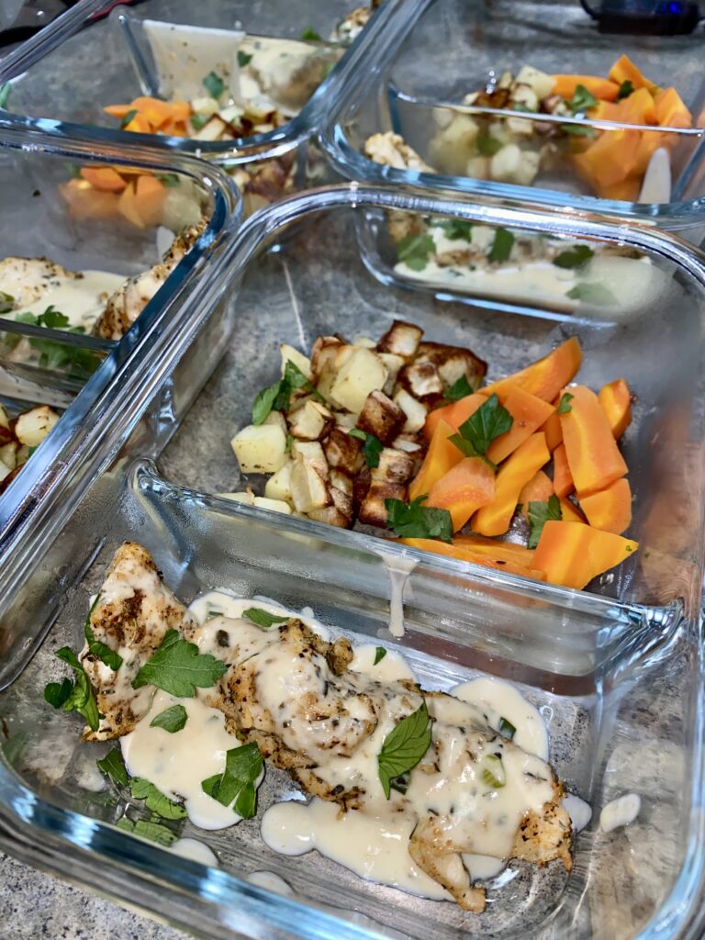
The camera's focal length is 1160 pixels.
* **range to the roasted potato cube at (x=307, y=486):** 14 inches
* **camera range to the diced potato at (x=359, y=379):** 15 inches
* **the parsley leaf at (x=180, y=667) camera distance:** 12 inches
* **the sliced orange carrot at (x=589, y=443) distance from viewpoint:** 14 inches
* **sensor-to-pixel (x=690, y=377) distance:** 14 inches
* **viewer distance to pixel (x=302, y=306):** 16 inches
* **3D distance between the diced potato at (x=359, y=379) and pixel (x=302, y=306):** 2 inches
